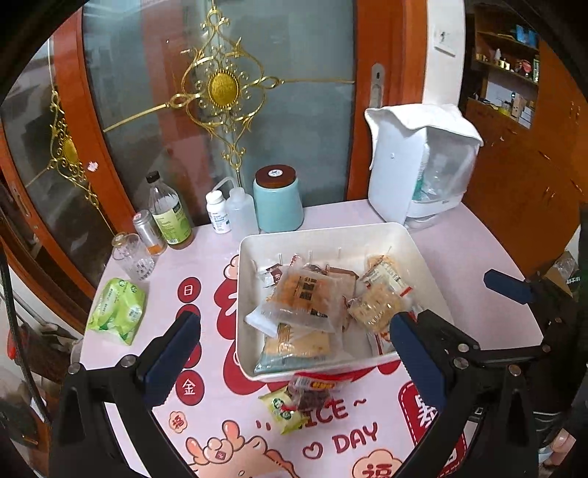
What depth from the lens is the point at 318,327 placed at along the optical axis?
11.40 inches

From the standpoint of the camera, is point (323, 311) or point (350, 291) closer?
point (323, 311)

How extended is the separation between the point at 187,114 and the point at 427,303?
0.584 m

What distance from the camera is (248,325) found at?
32.7cm

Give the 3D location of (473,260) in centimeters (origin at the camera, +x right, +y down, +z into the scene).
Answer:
(45.7, 2.7, 43.8)

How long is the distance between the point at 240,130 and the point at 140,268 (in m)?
0.387

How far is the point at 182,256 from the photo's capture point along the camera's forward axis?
48.6 centimetres

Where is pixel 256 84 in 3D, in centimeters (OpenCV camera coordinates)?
(-7.4, -33.7, 36.7)

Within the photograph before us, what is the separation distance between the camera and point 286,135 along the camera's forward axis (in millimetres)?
475

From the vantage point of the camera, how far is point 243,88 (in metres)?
0.367

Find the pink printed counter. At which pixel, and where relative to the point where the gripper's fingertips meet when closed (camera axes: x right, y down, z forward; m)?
(467,257), offset (0.439, -0.014, 0.315)

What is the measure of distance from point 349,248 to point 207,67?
1.539 ft

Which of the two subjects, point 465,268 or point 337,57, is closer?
point 337,57

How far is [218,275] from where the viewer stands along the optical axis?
446mm

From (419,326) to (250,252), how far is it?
353mm

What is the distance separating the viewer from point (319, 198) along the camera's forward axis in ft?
2.069

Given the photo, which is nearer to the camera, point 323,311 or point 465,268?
point 323,311

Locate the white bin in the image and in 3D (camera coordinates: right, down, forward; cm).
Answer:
(409, 260), at (21.7, 2.1, 38.1)

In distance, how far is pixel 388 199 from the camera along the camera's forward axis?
469 millimetres
